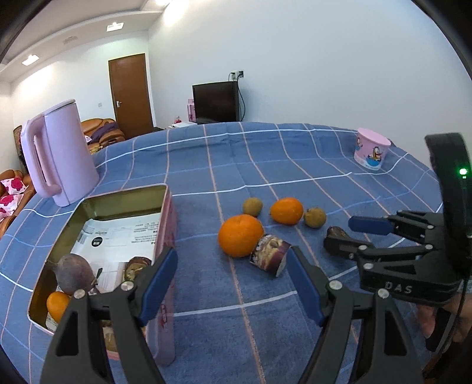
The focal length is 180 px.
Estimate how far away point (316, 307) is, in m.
0.062
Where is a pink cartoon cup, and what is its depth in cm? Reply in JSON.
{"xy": [372, 146], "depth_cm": 31.7}
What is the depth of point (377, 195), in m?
0.247
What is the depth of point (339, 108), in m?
0.901
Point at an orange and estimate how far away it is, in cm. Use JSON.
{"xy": [239, 234], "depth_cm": 16.5}
